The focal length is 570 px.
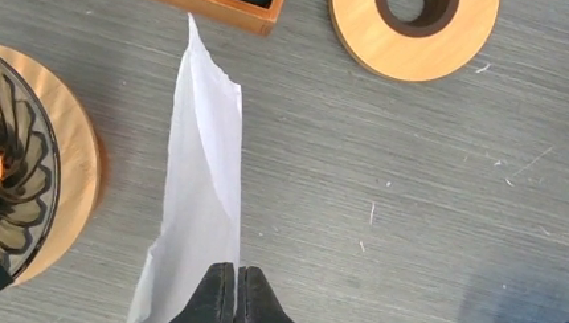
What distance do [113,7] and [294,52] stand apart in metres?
0.133

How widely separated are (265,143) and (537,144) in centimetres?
21.2

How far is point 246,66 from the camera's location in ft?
1.384

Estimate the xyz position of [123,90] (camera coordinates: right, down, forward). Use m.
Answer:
(-0.115, -0.050, 0.408)

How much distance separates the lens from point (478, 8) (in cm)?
42.1

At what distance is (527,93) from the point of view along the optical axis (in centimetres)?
45.5

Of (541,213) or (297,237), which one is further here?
(541,213)

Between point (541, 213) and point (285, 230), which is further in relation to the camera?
point (541, 213)

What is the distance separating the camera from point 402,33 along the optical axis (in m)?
0.413

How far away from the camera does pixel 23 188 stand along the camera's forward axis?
0.252 metres

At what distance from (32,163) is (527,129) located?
1.191 feet

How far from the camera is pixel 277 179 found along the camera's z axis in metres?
0.426

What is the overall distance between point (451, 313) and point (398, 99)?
17.0cm

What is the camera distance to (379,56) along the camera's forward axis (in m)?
0.411

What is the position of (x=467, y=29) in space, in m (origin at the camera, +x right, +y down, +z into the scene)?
(0.128, -0.092, 0.420)

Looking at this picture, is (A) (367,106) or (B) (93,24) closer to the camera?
(B) (93,24)

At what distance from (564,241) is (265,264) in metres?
0.237

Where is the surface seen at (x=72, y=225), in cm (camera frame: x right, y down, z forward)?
(-10.3, 3.1, 27.1)

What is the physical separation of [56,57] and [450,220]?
31.5 centimetres

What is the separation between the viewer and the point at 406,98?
1.444 ft

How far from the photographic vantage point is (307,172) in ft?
1.409
